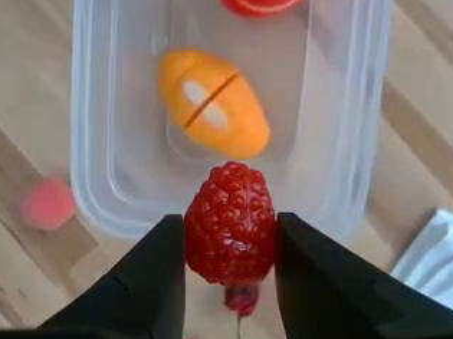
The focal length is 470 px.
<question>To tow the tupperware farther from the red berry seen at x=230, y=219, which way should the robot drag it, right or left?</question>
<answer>right</answer>
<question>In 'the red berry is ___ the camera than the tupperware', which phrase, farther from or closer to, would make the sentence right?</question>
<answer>closer to</answer>
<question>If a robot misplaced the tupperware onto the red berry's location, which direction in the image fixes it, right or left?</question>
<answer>right</answer>
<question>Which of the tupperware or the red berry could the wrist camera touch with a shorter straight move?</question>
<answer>the red berry</answer>
